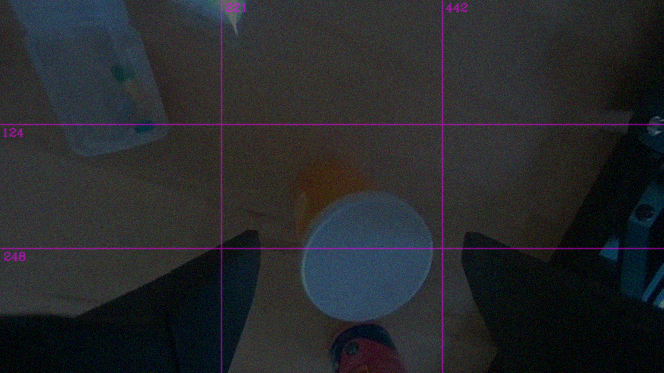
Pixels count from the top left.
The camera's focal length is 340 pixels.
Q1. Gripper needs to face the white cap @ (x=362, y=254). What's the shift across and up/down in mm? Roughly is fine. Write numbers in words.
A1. Left by one millimetre, then down by zero millimetres

